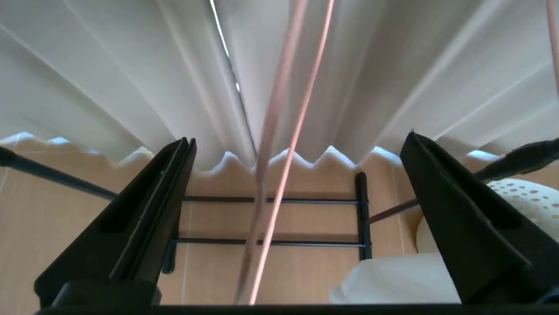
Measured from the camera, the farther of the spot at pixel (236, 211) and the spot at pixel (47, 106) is the spot at pixel (236, 211).
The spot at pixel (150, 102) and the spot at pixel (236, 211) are 59.1 cm apart.
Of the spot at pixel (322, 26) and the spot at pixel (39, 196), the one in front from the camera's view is the spot at pixel (322, 26).
